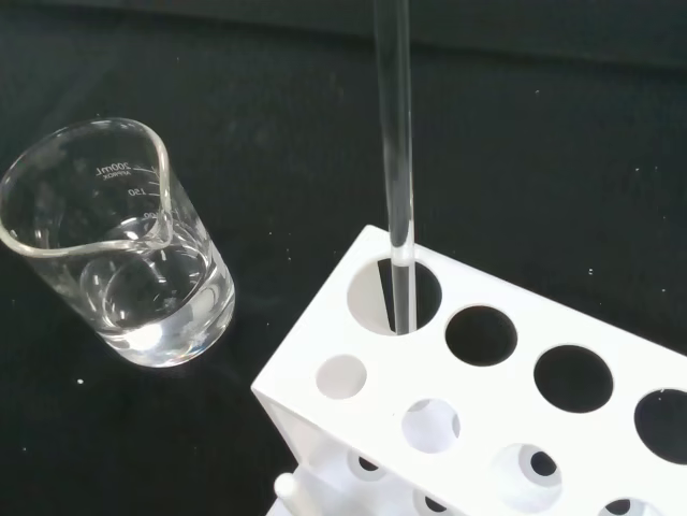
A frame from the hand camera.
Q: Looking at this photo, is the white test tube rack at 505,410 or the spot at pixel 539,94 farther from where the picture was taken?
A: The spot at pixel 539,94
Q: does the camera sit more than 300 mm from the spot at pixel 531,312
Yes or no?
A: No
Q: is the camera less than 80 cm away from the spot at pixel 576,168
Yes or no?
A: Yes
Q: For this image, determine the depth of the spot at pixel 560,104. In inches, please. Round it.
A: 14 in
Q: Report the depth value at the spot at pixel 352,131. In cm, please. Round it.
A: 38 cm
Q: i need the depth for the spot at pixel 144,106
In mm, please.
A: 414 mm
